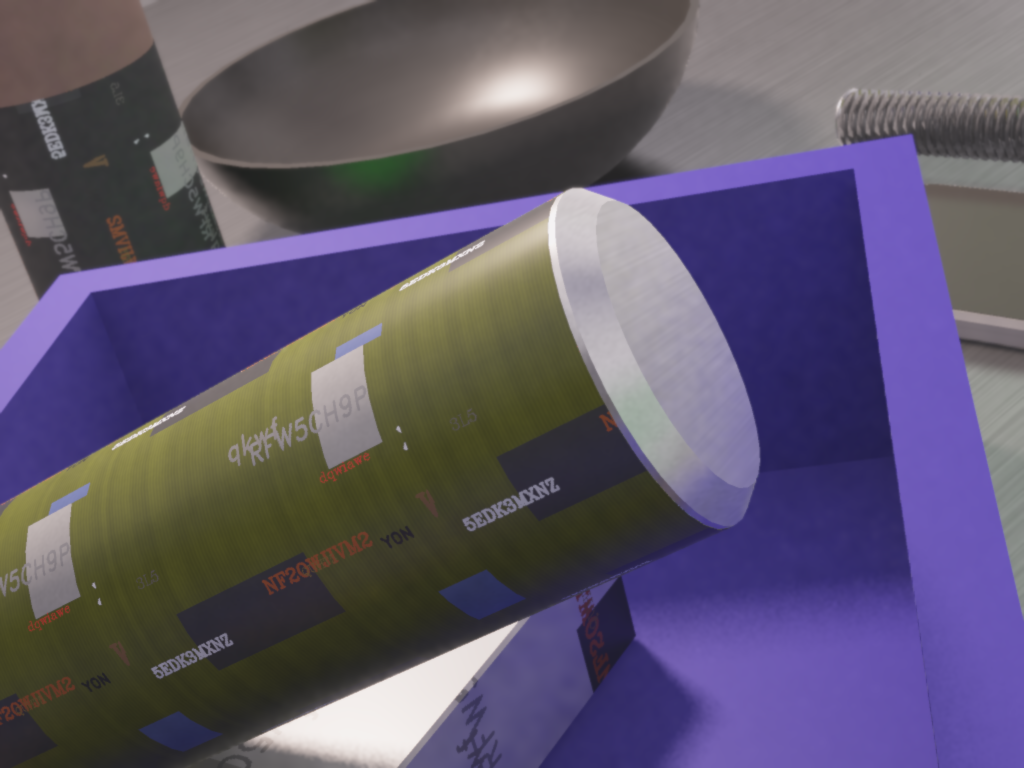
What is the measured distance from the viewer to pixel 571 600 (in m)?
0.314

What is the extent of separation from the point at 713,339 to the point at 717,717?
9.6cm

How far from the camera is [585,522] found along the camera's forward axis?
0.712ft

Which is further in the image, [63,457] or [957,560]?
[63,457]

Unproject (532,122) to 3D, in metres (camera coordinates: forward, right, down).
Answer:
(0.478, 0.006, -0.077)

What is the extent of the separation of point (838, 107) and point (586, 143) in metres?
0.082

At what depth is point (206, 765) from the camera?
0.285 metres

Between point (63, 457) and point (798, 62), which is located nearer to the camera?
point (63, 457)

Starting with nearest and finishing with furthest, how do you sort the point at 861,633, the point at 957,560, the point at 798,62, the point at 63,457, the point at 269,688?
the point at 957,560
the point at 269,688
the point at 861,633
the point at 63,457
the point at 798,62

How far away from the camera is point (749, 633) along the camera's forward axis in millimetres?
330

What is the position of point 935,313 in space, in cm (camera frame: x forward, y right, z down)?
(27.9, 7.2, -1.2)

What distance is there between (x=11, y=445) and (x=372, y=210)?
18.4 centimetres

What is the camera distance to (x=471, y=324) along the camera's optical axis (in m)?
0.218

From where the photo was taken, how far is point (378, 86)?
0.630 meters

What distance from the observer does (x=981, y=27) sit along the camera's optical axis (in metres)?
0.604

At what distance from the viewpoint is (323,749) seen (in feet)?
0.924

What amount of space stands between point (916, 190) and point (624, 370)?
0.136m

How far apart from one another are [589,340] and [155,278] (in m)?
0.190

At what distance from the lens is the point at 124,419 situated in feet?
1.262

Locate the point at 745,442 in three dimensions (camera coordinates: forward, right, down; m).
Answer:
(0.236, 0.034, 0.008)

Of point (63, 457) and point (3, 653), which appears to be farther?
point (63, 457)

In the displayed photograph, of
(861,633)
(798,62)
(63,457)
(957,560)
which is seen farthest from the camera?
(798,62)

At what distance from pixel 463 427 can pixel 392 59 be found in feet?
1.445
